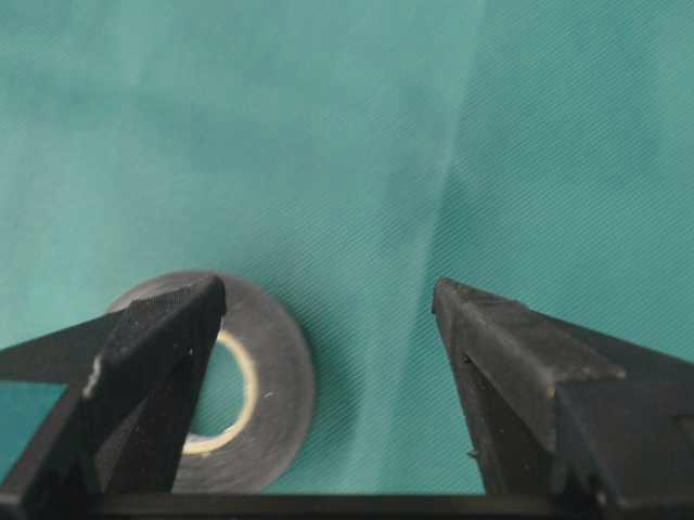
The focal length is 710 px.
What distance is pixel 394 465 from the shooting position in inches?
8.41

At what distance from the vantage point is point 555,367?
0.312 feet

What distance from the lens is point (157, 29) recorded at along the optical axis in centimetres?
24.2

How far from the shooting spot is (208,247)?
22.7 centimetres

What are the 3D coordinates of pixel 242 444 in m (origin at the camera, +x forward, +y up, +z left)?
(0.208, -0.051, 0.030)

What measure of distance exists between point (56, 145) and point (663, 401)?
0.210 metres

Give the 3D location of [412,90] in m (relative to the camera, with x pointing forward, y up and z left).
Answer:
(0.235, 0.060, -0.023)

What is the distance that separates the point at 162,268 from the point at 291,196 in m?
0.047

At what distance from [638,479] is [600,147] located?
6.73 inches

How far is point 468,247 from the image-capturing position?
0.737 ft

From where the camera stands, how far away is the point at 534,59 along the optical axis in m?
0.235

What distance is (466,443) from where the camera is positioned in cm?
21.4

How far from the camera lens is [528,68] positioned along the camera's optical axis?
235 mm

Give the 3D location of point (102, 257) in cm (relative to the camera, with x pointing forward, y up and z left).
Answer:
(22.8, 0.4, 7.8)

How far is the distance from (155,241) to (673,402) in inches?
7.00

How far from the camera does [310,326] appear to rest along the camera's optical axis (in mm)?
222

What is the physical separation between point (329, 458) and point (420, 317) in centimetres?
5.2
